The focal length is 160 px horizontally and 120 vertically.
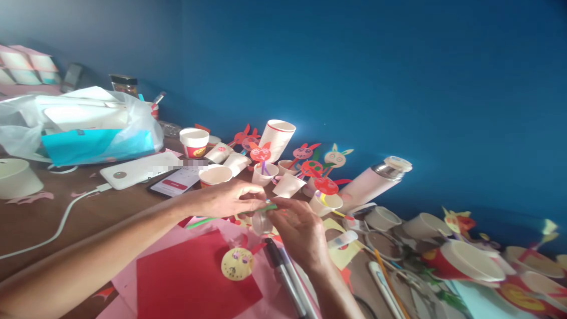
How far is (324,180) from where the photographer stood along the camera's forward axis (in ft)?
1.192

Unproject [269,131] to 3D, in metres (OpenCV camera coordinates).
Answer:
(-0.035, -0.093, 0.383)

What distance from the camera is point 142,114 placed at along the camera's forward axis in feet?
1.119

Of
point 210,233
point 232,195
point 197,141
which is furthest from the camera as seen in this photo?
point 197,141

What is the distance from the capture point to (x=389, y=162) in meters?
0.339

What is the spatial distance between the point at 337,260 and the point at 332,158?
0.949ft

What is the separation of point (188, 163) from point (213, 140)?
0.130m

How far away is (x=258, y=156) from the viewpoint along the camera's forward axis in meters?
0.415

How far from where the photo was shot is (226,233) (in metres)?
0.310

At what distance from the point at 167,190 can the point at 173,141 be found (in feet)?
0.947

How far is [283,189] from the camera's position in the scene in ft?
1.347

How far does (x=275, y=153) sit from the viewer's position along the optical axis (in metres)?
0.426

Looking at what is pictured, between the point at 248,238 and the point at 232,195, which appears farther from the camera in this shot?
the point at 248,238

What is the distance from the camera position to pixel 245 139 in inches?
18.31

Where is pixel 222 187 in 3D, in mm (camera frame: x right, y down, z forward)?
(-81, 49, 203)

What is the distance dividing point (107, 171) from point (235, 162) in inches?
10.68

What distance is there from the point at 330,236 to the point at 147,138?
56.3 centimetres

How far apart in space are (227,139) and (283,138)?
23.2 centimetres

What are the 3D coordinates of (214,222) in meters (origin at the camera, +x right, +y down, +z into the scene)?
(-0.144, 0.175, 0.323)

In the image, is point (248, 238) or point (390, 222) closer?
point (248, 238)

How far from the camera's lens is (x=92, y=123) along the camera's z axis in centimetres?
35.4

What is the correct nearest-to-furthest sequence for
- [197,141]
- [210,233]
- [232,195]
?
[232,195], [210,233], [197,141]

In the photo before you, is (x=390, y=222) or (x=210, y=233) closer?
(x=210, y=233)
